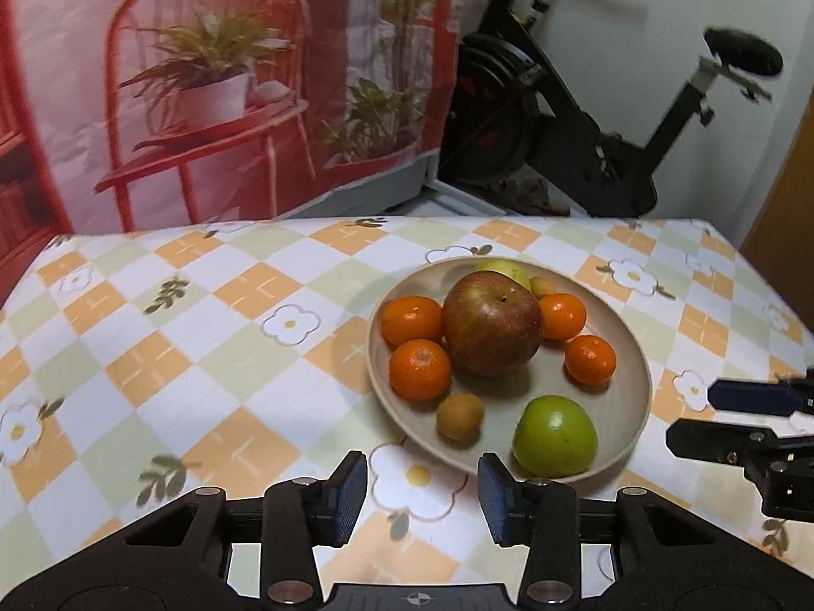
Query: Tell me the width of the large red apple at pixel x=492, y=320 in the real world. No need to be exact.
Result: 6 centimeters
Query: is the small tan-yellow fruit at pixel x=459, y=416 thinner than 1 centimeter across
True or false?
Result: false
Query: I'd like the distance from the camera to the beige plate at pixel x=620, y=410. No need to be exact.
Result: 28 centimeters
